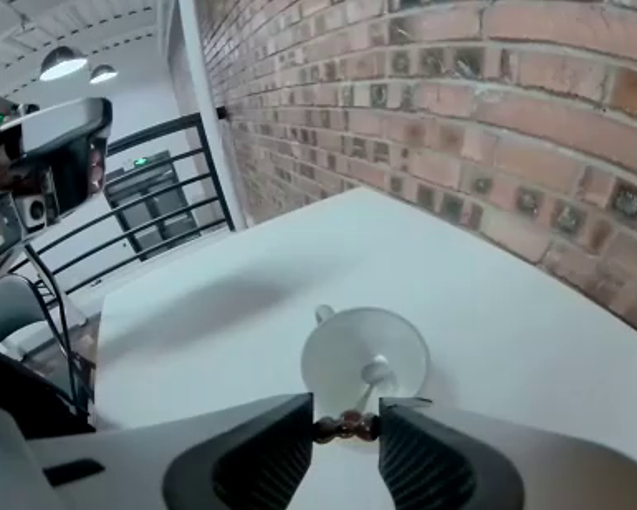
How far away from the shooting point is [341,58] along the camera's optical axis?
1.638 ft

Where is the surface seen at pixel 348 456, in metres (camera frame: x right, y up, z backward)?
(0.022, -0.168, -0.169)

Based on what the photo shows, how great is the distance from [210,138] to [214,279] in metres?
1.363

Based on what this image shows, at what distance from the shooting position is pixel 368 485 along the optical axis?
14.7 centimetres

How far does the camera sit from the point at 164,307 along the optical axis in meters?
0.355

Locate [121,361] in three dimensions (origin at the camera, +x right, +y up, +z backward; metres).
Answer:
(-0.275, -0.141, -0.279)

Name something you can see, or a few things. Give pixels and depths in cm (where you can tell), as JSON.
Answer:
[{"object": "clear cup", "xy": [331, 345]}, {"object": "spoon", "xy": [374, 383]}, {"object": "white tabletop", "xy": [212, 302], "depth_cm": 34.8}]

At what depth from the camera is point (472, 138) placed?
33.1 centimetres

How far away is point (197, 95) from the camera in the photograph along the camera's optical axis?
1.260m

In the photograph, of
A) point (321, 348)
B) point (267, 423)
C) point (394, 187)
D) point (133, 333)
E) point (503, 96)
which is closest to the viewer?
point (267, 423)

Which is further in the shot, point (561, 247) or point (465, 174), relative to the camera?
point (465, 174)

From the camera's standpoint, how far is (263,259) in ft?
1.359

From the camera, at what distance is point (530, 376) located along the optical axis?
0.184 m

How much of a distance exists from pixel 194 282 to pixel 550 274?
1.873ft

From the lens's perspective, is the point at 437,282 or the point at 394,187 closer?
the point at 437,282

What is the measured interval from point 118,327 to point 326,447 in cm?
36.5

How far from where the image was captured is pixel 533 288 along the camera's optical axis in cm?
27.3

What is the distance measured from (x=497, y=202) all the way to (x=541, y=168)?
91mm
